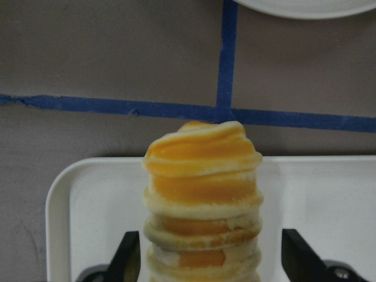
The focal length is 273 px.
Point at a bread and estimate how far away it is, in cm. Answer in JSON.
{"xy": [202, 176], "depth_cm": 13.5}
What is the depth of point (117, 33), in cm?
18.8
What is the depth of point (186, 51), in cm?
18.7
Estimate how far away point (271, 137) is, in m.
0.185
